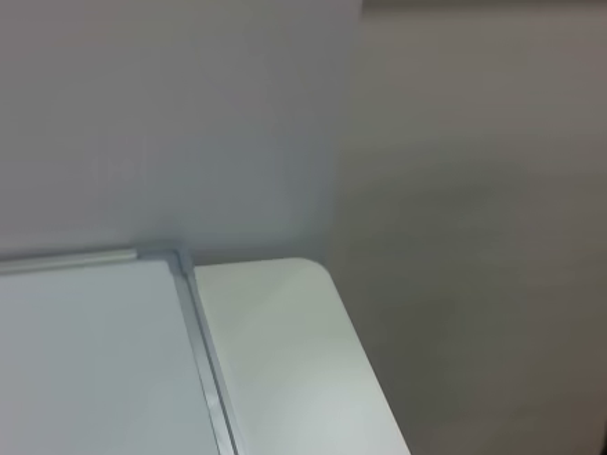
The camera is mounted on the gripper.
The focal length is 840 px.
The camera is 45.7 cm above the table.
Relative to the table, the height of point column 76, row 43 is 20.1 cm.
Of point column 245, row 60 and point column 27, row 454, point column 27, row 454 is lower.
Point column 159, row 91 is 16.1 cm above the table.
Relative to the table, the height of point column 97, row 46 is 19.8 cm.
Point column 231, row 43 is 20.2 cm above the table.
